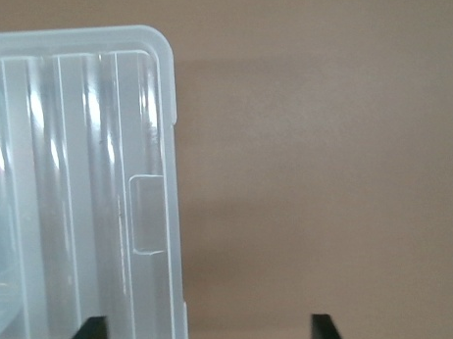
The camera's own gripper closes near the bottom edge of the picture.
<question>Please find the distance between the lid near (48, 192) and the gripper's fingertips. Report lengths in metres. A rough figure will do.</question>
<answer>about 0.39 m</answer>
